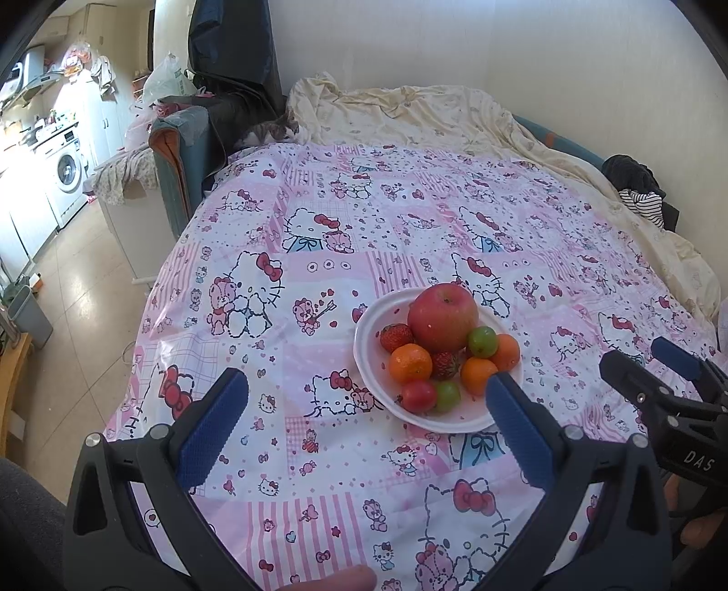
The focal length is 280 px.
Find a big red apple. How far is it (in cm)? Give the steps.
Location: (441, 318)
Opposite edges: (408, 320), (478, 315)
Apparent size = √((478 − 408)² + (320 − 315)²) = 70 px
Real size ≈ 7.7 cm
Depth = focal length × real size ÷ apparent size = 280 × 7.7 ÷ 70 = 30.8 cm
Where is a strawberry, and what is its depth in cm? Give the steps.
Location: (395, 335)
Opposite edges: (380, 343), (410, 329)
Apparent size = √((410 − 380)² + (343 − 329)²) = 33 px
Real size ≈ 3.5 cm
Depth = focal length × real size ÷ apparent size = 280 × 3.5 ÷ 33 = 29.7 cm
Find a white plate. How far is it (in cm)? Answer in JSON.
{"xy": [468, 417], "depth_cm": 24.7}
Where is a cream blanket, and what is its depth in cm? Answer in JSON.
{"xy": [463, 120], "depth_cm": 123.1}
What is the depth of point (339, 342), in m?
0.30
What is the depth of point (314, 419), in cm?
23.2
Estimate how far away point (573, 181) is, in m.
0.77
